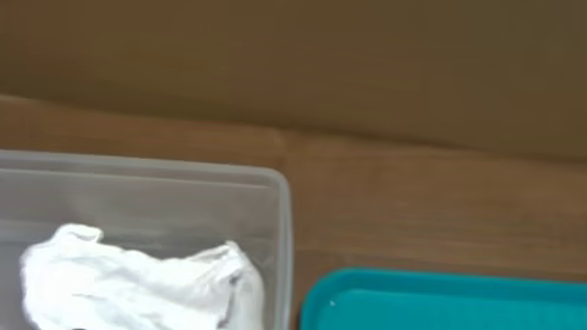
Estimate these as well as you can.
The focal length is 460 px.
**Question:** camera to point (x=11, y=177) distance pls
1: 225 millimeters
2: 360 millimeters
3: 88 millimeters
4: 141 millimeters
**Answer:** 2

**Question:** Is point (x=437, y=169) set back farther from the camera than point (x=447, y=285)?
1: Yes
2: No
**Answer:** 1

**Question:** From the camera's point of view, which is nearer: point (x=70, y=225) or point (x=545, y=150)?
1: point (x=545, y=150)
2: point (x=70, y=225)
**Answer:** 2

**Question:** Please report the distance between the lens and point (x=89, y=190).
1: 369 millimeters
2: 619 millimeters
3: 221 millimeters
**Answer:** 1

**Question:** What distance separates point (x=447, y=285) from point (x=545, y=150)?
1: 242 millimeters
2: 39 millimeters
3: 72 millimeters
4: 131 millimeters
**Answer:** 1

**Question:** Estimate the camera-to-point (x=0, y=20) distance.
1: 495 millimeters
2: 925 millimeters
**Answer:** 1

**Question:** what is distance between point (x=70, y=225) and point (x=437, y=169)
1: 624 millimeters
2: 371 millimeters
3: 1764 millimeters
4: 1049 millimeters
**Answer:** 2

